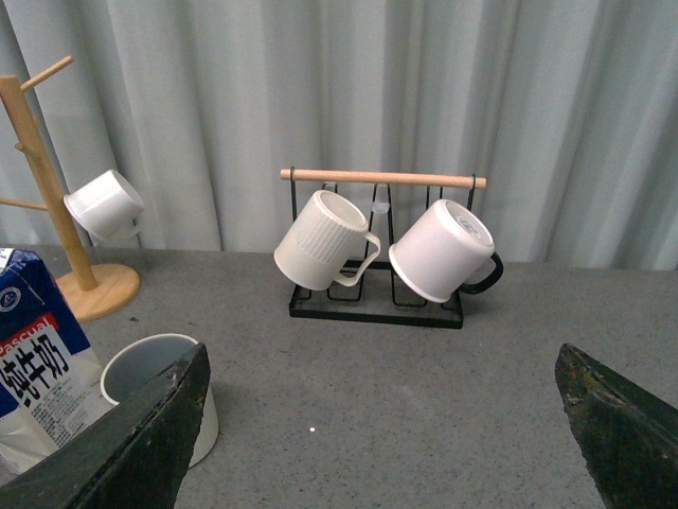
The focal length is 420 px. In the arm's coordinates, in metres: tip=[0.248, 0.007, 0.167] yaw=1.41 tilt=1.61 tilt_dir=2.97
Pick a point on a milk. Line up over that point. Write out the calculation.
Milk: at (42, 371)
Spot straight below the gripper: below the image
Offset right in the image ≈ -0.220 m
Offset up in the image ≈ 0.145 m
Image right, in the arm's axes = (cos(yaw), sin(yaw)) = (cos(1.41), sin(1.41)) = (0.160, 0.987)
Image up, in the arm's axes = (-sin(yaw), cos(yaw)) = (-0.987, 0.160)
Move = offset right · image right + offset up · image up = -0.220 · (0.160, 0.987) + 0.145 · (-0.987, 0.160) = (-0.178, -0.194) m
Goal = tip + move = (0.248, 0.007) + (-0.178, -0.194) = (0.070, -0.187) m
Length of the move = √((-0.178)² + (-0.194)²) = 0.263 m
Lined up before the move (within 0.02 m)? 0.263 ≥ 0.02, so no
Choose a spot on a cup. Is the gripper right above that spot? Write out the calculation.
Cup: at (132, 366)
Spot straight below the gripper: below the image
Offset right in the image ≈ -0.193 m
Offset up in the image ≈ 0.203 m
Image right, in the arm's axes = (cos(yaw), sin(yaw)) = (cos(1.41), sin(1.41)) = (0.160, 0.987)
Image up, in the arm's axes = (-sin(yaw), cos(yaw)) = (-0.987, 0.160)
Move = offset right · image right + offset up · image up = -0.193 · (0.160, 0.987) + 0.203 · (-0.987, 0.160) = (-0.231, -0.158) m
Goal = tip + move = (0.248, 0.007) + (-0.231, -0.158) = (0.017, -0.151) m
Length of the move = √((-0.231)² + (-0.158)²) = 0.280 m
Lined up (within 0.02 m)? 0.280 ≥ 0.02, so no
